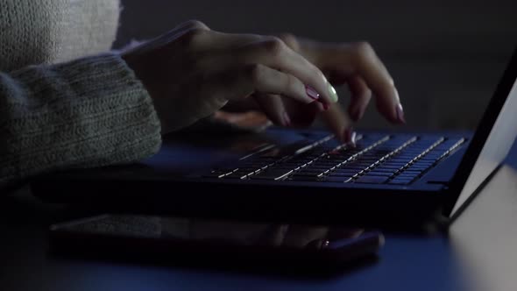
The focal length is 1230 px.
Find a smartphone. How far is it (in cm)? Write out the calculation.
Pixel: (215, 241)
Endpoints: (52, 236), (380, 246)
Apparent size = sqrt((380 - 52)^2 + (246 - 236)^2) = 328 px
Actual size: about 14.0 cm
Distance = focal length * actual size / apparent size = 1230 * 14.0 / 328 = 52.5 cm
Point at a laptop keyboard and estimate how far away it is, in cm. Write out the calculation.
Pixel: (344, 160)
Endpoints: (208, 174), (463, 139)
Apparent size = sqrt((463 - 208)^2 + (174 - 139)^2) = 257 px
Actual size: about 14.5 cm
Distance = focal length * actual size / apparent size = 1230 * 14.5 / 257 = 69.4 cm
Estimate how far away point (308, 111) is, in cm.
88.6
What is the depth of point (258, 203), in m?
0.60
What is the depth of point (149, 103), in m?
0.69
